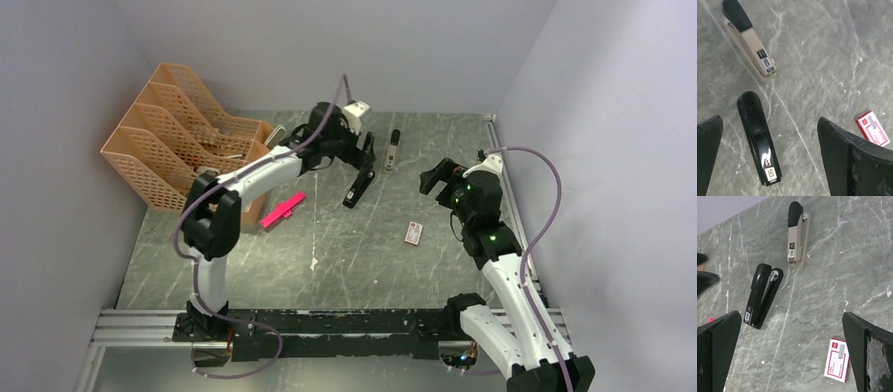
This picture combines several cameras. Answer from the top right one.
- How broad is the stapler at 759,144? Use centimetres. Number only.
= 3.4
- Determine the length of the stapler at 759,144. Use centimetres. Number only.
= 14.3
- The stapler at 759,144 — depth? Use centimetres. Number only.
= 25.8
